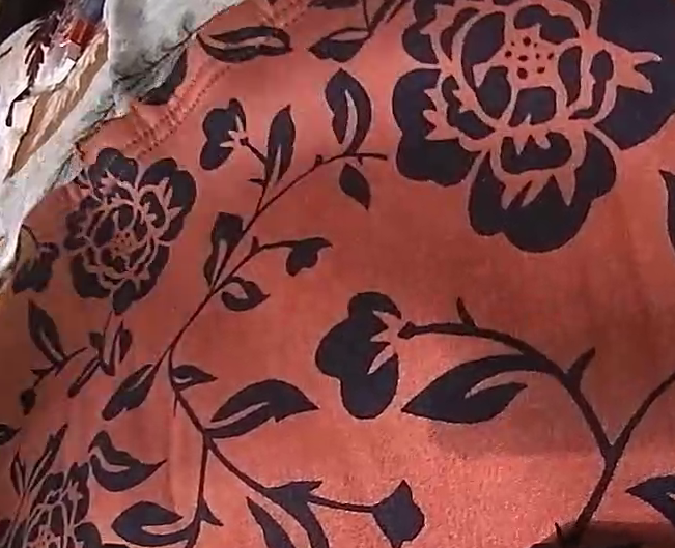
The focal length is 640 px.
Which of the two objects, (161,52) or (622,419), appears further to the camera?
(161,52)

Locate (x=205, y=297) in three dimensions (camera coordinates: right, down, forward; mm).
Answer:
(-41, 7, 195)

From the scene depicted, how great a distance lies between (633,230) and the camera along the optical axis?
11.7cm

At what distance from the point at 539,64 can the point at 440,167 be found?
37 mm

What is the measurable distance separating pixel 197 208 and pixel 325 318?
0.305 feet

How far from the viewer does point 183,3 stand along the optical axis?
1.288 ft

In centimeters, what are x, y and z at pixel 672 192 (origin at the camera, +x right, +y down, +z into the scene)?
(6.6, -1.9, 11.5)

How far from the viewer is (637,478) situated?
0.323 ft

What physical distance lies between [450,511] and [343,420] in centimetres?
3.4

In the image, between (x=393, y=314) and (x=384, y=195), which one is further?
(x=384, y=195)

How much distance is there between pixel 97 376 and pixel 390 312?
12.8cm

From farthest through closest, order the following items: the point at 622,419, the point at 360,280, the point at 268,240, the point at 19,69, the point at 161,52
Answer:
the point at 19,69
the point at 161,52
the point at 268,240
the point at 360,280
the point at 622,419

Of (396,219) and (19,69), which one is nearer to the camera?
(396,219)

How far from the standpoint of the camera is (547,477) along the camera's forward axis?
10.9 cm

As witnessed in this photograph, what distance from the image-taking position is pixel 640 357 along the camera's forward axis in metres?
0.106

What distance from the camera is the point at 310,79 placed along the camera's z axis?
0.204 m

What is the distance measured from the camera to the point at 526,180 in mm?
139

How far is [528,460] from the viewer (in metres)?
0.112

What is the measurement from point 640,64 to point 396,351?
0.285 ft

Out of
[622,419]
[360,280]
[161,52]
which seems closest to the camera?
[622,419]

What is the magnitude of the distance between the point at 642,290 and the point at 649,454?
3.1 cm

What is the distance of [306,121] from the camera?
20.0 cm

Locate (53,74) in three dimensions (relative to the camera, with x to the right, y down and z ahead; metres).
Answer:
(-0.265, -0.199, 0.544)
